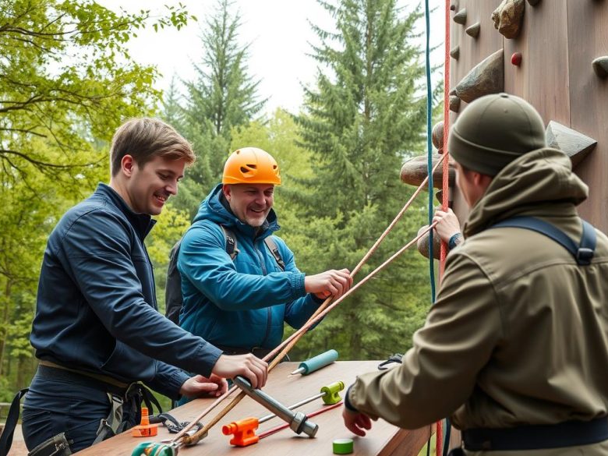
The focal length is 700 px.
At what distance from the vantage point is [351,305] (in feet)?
77.0

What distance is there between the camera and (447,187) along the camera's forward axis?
3747mm

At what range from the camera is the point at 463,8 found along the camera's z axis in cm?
457

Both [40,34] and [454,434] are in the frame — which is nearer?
[454,434]

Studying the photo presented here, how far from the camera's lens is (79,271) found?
284cm

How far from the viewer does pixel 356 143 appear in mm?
25029

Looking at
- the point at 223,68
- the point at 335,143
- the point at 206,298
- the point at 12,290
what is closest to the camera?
the point at 206,298

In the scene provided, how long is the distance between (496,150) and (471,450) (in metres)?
0.82

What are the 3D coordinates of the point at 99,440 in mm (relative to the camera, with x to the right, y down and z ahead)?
(-816, 846, 2806)

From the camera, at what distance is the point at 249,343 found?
3929 mm

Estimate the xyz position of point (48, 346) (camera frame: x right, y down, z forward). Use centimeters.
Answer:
(-103, 48, 285)

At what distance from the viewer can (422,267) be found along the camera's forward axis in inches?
942

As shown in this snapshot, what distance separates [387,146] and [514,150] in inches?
908

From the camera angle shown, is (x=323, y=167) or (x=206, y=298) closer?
(x=206, y=298)

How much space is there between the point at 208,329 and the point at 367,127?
21826 millimetres

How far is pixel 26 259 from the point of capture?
13.8 metres

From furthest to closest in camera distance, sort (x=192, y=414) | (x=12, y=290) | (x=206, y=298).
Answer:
(x=12, y=290) > (x=206, y=298) > (x=192, y=414)

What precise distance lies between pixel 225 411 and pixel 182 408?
529 mm

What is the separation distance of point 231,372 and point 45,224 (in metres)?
19.5

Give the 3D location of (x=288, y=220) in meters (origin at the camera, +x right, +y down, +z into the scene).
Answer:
(-0.56, -0.28, 24.74)

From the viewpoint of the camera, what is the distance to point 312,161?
25968 mm

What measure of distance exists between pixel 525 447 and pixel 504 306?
362 millimetres
